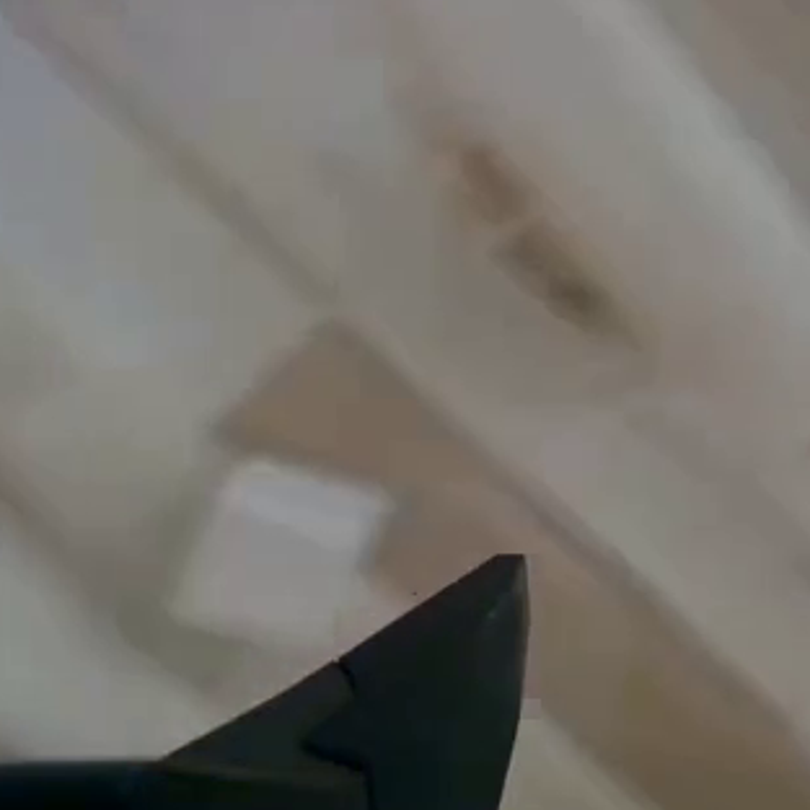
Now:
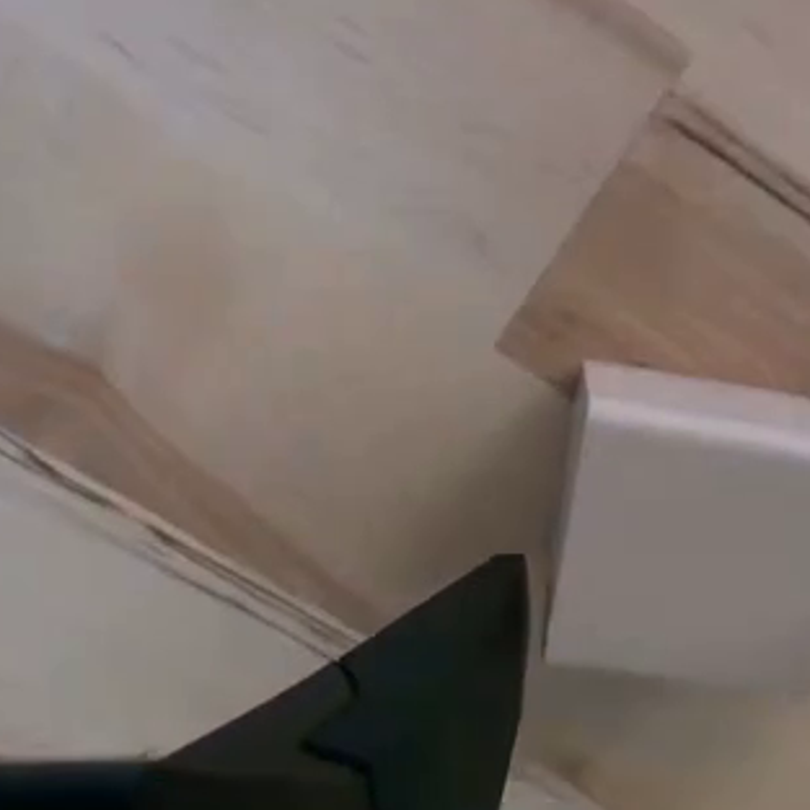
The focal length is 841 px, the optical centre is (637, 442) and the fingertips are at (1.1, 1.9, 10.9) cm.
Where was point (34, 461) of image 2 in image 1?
out of view
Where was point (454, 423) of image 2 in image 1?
[165, 478]
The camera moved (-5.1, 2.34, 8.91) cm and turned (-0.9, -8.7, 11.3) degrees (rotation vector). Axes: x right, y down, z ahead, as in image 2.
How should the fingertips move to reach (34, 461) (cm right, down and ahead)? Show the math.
Match in image 1: out of view, so can't triangulate
Depth by eye ≈ 10.6 cm
Right of the camera = (x - centre x) · depth / focal length = (34 - 637) · 10.6 / 841 = -7.6 cm
Down from the camera = (y - centre y) · depth / focal length = (461 - 442) · 10.6 / 841 = 0.2 cm
From the fingertips = (right, down, depth) - fingertips = (-7.6, 0.2, 10.6) - (1.1, 1.9, 10.9) = (-8.7, -1.7, -0.3) cm
Is that point where the fingertips would close? no
